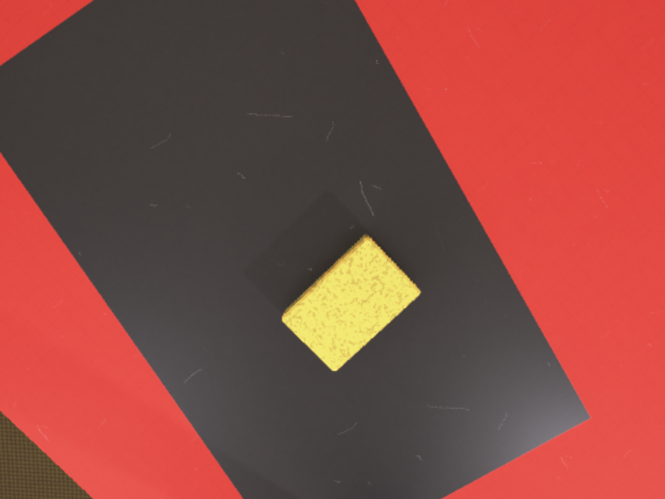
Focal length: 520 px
The camera is separated from the sponge at (350, 303) by 40 cm.
Measured in 3D, the distance from the sponge at (350, 303) to the surface at (465, 372) is 12 cm.
From the viewpoint of this photo, the surface at (177, 442) is 45 cm away.
Measured from the camera, the surface at (56, 8) is 41 cm away.
In this image, the depth of the surface at (465, 372) is roughly 43 cm.
In camera coordinates, the surface at (255, 292) has a depth of 43 cm.
The depth of the surface at (419, 266) is 42 cm.
